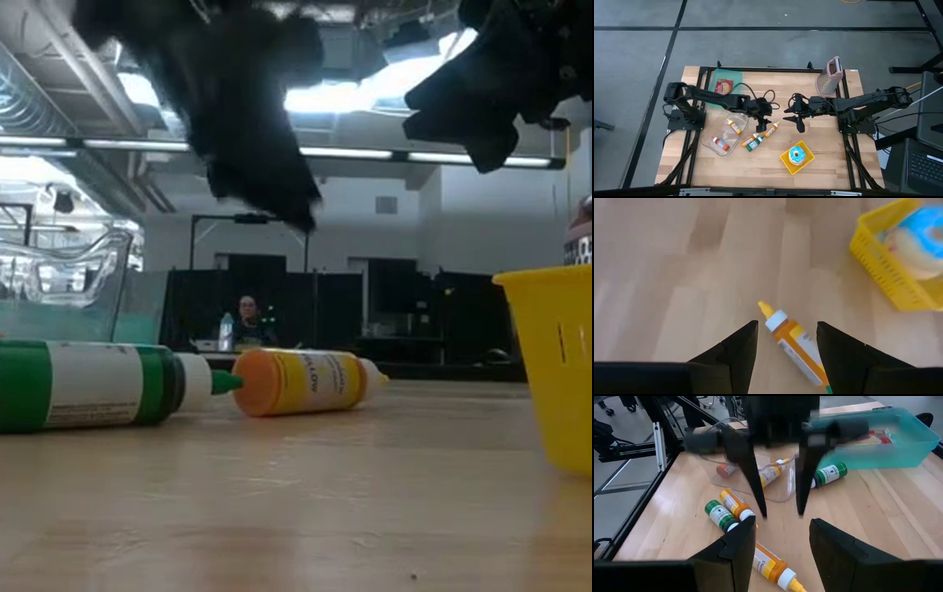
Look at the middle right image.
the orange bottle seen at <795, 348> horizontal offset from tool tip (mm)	right 18
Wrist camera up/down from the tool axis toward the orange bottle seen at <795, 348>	down
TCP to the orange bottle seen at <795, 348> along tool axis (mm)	68
